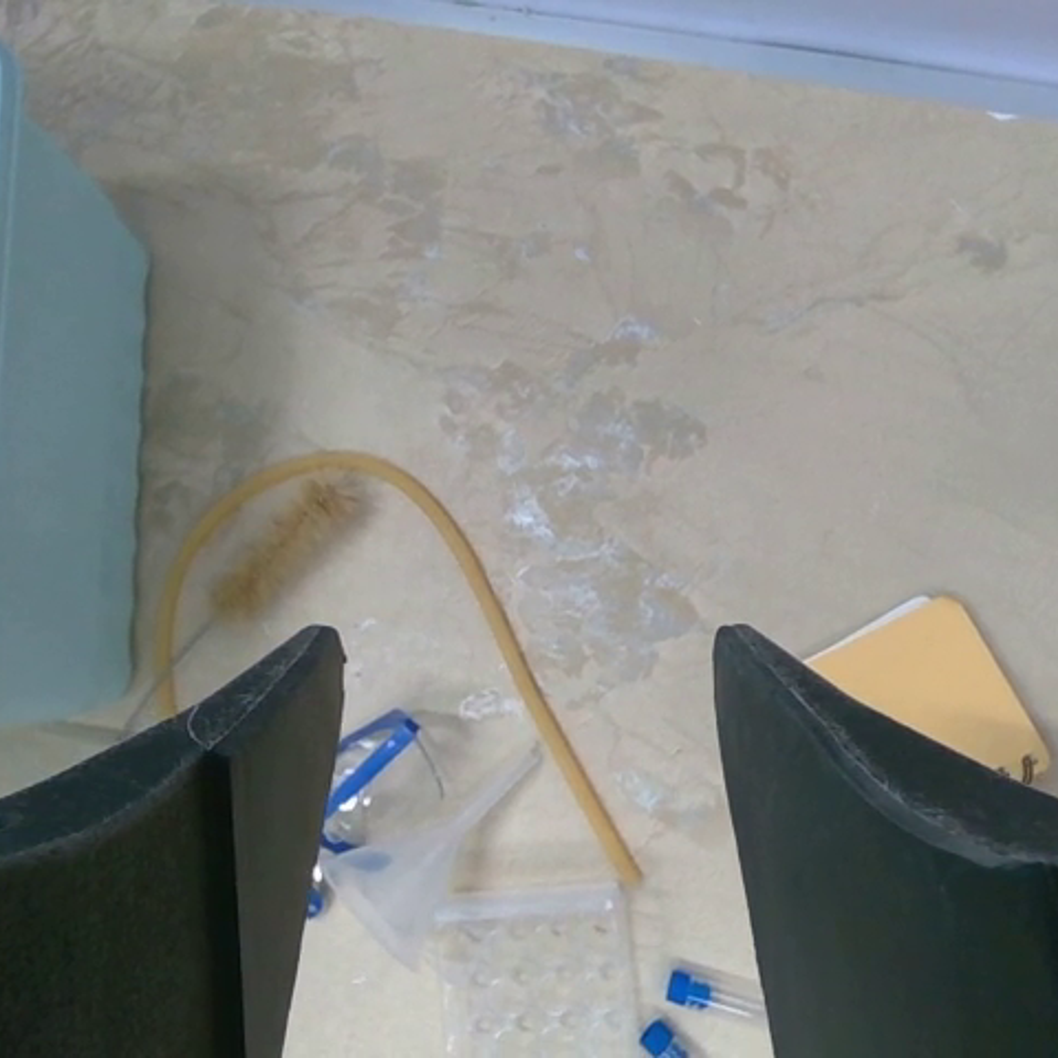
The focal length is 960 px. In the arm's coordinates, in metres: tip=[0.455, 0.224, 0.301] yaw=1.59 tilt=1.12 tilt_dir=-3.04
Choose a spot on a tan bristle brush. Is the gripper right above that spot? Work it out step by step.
Tan bristle brush: at (327, 505)
Going straight down, the gripper lands at: (647, 717)
Error right in the image ≈ -0.151 m
Error up in the image ≈ 0.103 m
Image right, in the arm's axes = (cos(yaw), sin(yaw)) = (cos(1.59), sin(1.59)) = (-0.019, 1.000)
Image up, in the arm's axes = (-sin(yaw), cos(yaw)) = (-1.000, -0.019)
Move = error right × image right + error up × image up = -0.151 × (-0.019, 1.000) + 0.103 × (-1.000, -0.019) = (-0.100, -0.153) m
Goal = tip + move = (0.455, 0.224) + (-0.100, -0.153) = (0.355, 0.071) m
Distance to move = √((-0.100)² + (-0.153)²) = 0.183 m
Lined up (within 0.02 m)? 0.183 ≥ 0.02, so no
